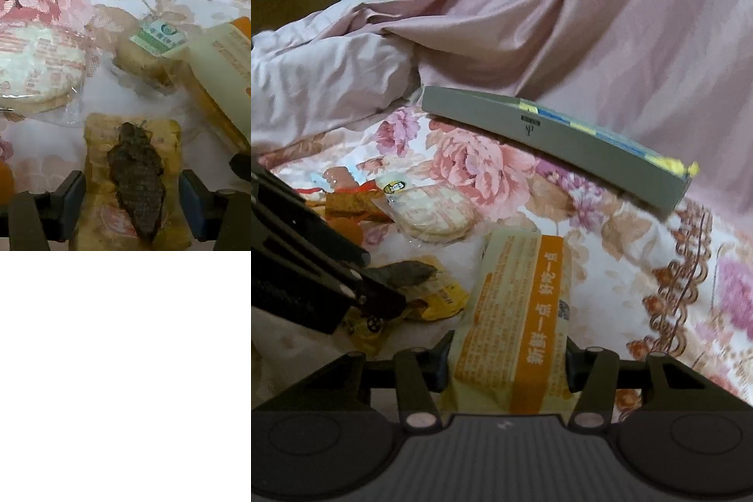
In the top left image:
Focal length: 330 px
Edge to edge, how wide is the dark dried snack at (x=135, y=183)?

2.4 centimetres

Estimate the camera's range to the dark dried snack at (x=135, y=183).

14.8 centimetres

